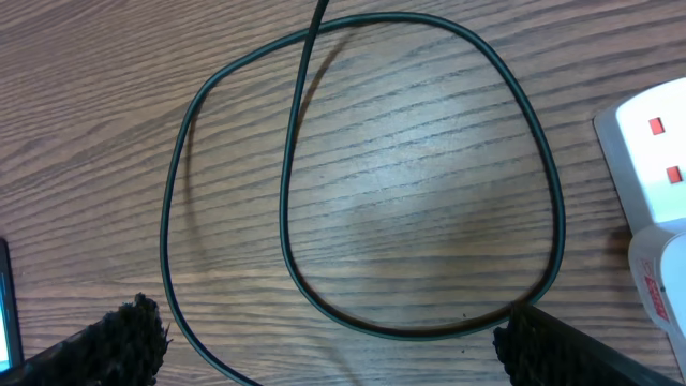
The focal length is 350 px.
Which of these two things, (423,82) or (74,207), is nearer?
(423,82)

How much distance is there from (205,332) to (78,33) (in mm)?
244

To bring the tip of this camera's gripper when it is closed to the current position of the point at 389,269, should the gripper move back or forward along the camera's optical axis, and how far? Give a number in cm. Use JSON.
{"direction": "forward", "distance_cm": 11.3}

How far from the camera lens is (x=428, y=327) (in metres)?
0.203

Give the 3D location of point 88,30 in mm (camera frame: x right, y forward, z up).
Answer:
(-190, 260, 121)

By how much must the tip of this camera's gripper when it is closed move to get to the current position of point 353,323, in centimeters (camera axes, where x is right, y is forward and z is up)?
(0.8, 11.9, -4.6)

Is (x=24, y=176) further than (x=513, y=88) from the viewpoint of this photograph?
Yes

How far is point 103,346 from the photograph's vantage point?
0.070m

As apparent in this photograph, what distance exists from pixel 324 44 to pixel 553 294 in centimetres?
19.3

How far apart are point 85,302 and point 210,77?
0.667 ft

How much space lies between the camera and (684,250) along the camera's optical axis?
0.414ft

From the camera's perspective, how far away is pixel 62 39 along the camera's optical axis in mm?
267

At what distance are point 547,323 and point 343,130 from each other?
0.155m

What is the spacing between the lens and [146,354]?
8.6 cm

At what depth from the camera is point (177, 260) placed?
247 mm

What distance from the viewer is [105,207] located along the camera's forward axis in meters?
0.262

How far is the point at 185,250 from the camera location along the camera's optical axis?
245 millimetres

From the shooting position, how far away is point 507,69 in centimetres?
18.4

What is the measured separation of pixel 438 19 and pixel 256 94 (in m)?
0.119

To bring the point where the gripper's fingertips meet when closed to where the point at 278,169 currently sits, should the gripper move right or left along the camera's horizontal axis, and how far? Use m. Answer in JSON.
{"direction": "left", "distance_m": 0.039}

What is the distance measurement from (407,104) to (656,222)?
128 mm

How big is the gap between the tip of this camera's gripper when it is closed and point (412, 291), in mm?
120

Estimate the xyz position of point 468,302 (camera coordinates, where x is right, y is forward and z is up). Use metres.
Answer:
(0.073, 0.196, -0.063)

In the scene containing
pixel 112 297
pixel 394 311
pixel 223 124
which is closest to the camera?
pixel 394 311

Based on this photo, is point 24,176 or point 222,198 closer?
point 222,198

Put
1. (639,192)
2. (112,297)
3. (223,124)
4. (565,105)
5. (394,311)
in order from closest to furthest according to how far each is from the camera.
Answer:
1. (639,192)
2. (565,105)
3. (394,311)
4. (223,124)
5. (112,297)

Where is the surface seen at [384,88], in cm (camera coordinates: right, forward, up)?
(2.6, 20.4, 6.0)
